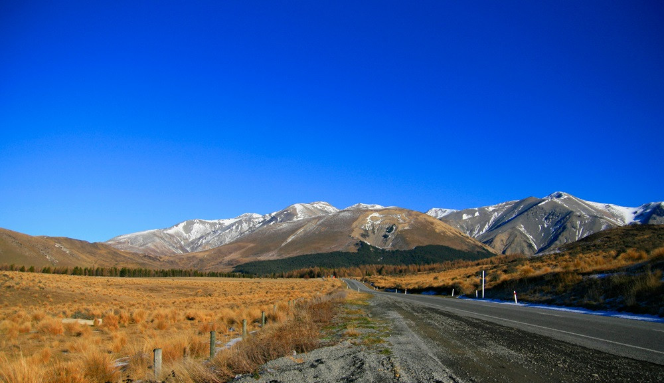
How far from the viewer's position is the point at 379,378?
671 centimetres

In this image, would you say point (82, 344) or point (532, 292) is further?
point (532, 292)

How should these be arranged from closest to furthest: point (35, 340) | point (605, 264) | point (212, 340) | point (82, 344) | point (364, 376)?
1. point (364, 376)
2. point (212, 340)
3. point (82, 344)
4. point (35, 340)
5. point (605, 264)

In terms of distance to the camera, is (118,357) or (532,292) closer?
(118,357)

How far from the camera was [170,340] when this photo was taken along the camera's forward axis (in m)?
12.3

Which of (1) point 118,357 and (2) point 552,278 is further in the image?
(2) point 552,278

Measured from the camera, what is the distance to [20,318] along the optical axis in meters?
20.1

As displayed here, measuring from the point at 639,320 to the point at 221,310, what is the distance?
21144mm

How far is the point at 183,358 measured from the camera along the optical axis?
31.2 feet

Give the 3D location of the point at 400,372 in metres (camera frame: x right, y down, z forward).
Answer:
(1.23, 3.26, 6.96)

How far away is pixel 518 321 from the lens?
13289mm

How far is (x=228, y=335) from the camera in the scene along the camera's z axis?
51.1 ft

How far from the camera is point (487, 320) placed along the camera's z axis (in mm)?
13953

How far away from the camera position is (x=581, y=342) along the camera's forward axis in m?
8.73

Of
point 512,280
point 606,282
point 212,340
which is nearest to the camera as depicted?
point 212,340

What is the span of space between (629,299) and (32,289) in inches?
1800

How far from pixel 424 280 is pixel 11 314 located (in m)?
59.3

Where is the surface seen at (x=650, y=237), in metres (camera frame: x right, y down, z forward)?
(30.74, 4.46, 37.31)

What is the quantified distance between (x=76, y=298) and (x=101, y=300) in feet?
7.29

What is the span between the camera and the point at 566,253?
4284 cm

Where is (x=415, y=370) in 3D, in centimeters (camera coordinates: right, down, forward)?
(153, 327, 705)

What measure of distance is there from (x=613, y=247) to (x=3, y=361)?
44.5 metres

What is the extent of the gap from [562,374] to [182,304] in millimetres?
32900
